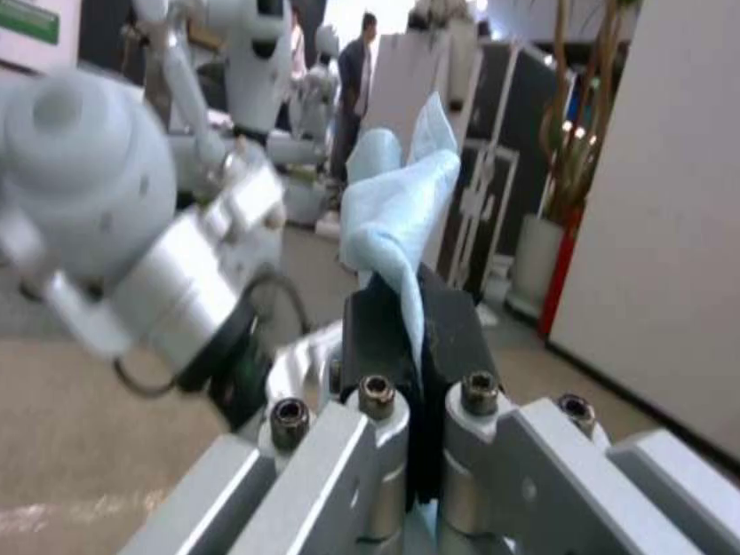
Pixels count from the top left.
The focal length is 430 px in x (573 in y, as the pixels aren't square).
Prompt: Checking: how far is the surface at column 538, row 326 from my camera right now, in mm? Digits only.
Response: 2641

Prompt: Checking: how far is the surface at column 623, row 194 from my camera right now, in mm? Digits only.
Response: 2111

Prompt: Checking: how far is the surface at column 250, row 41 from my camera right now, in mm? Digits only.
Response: 1476

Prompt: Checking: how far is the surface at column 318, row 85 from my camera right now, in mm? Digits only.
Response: 3074

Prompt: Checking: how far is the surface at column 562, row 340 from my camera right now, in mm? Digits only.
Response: 2327

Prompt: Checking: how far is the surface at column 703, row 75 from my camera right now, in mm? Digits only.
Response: 1871

